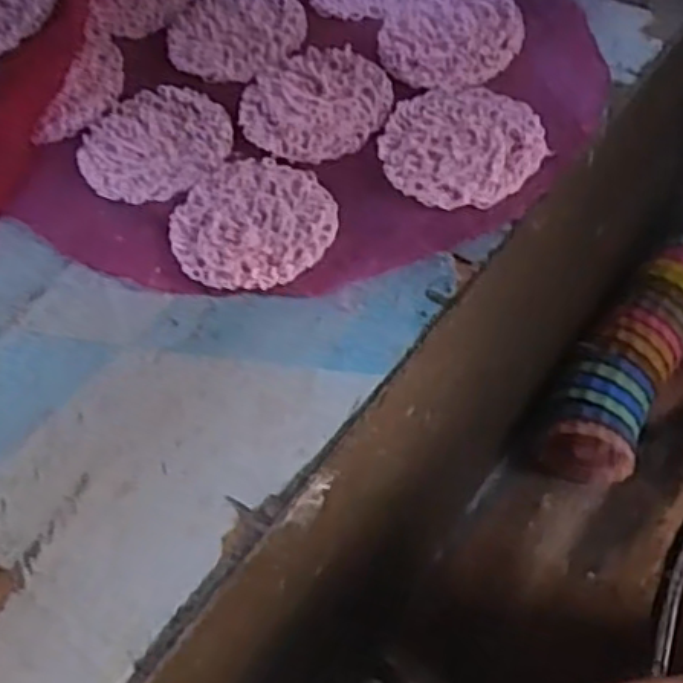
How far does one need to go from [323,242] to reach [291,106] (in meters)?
0.091

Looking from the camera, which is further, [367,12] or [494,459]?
[494,459]

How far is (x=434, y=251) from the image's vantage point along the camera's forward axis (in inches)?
15.87

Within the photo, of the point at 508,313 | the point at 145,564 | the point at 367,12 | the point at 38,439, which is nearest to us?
the point at 145,564

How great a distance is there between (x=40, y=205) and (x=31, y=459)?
14.9cm

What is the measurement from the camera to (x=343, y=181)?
0.432 metres

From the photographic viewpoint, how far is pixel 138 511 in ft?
1.181

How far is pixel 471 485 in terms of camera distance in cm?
57.3

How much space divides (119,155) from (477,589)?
34.0cm

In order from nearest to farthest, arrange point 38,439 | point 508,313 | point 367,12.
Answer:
1. point 38,439
2. point 508,313
3. point 367,12

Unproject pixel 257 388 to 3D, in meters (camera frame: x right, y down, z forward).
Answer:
(-0.037, 0.021, 0.383)

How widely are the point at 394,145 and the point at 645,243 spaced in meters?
0.238

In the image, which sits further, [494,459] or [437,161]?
[494,459]

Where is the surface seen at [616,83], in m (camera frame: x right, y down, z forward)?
(0.145, -0.136, 0.442)

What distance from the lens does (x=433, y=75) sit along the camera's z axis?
1.509ft

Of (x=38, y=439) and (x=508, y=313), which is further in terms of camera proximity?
(x=508, y=313)

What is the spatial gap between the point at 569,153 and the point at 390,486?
0.190 m

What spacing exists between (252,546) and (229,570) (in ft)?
0.041

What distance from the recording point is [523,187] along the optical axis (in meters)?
0.412

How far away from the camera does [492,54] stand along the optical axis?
1.509 feet

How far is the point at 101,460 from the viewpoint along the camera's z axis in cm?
37.6

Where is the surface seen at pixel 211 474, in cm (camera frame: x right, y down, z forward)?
(-5.4, 5.5, 36.3)

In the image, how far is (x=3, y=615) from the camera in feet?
1.127
